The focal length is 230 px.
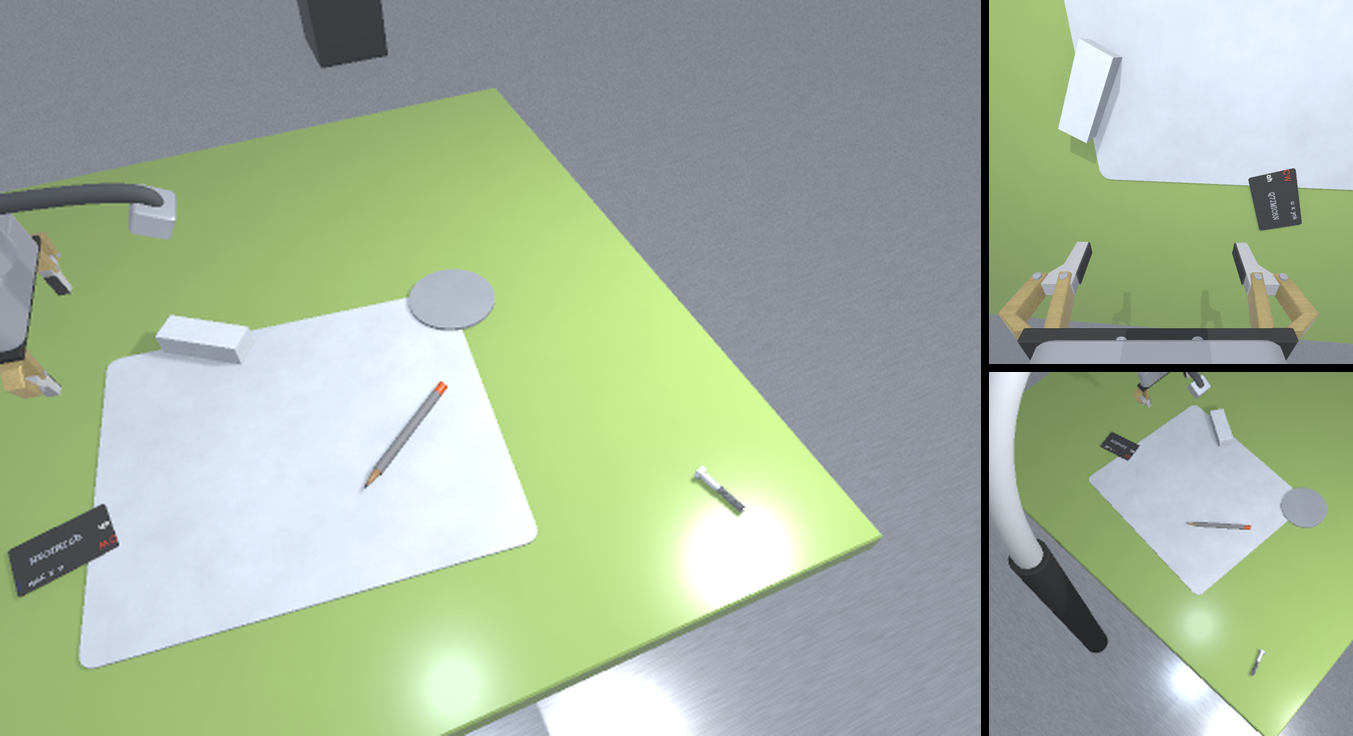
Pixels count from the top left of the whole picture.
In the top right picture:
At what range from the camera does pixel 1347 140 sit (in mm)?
243

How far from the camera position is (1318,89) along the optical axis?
0.734 feet

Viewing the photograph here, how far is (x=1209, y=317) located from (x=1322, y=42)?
1.501ft

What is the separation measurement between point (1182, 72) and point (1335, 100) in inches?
6.09

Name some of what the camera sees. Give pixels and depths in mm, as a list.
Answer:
- block (1088, 89): 231 mm
- card (1276, 199): 290 mm

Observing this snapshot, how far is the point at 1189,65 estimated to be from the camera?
0.230 meters

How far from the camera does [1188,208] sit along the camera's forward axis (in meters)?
0.320

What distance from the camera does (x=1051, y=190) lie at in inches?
13.44

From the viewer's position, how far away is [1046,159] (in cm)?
31.4

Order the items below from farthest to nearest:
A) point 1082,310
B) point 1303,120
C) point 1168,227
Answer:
point 1082,310, point 1168,227, point 1303,120

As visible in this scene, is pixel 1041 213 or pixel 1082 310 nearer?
pixel 1041 213

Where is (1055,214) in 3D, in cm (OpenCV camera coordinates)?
(-18.6, 5.2, 36.4)

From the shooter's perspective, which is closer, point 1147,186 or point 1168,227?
point 1147,186

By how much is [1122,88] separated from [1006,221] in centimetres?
31.6

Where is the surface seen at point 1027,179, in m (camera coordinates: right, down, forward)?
(-0.213, -0.003, 0.338)

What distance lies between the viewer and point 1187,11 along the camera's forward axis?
0.209 meters

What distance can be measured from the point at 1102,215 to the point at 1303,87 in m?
0.305

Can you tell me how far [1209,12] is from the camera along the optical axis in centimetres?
20.7
